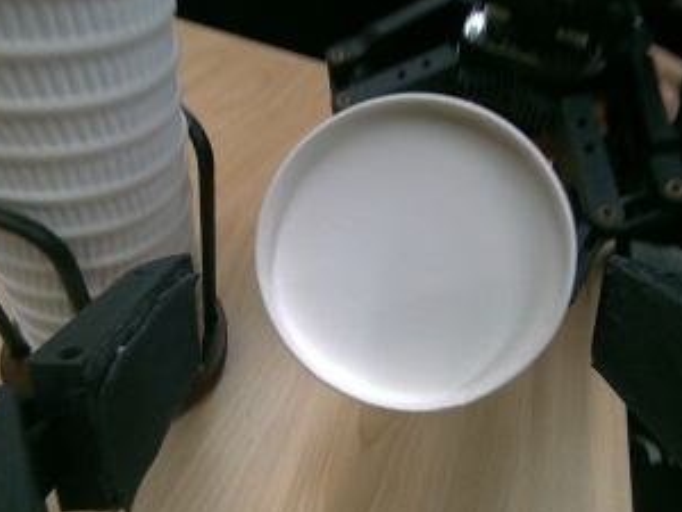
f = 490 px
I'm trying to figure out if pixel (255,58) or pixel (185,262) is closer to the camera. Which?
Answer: pixel (185,262)
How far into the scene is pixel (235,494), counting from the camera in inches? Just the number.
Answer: 8.5
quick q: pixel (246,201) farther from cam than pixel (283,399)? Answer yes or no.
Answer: Yes.
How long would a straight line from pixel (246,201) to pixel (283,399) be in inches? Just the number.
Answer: 6.3
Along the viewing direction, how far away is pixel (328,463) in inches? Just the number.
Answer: 9.0
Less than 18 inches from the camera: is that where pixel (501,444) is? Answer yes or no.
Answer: Yes.
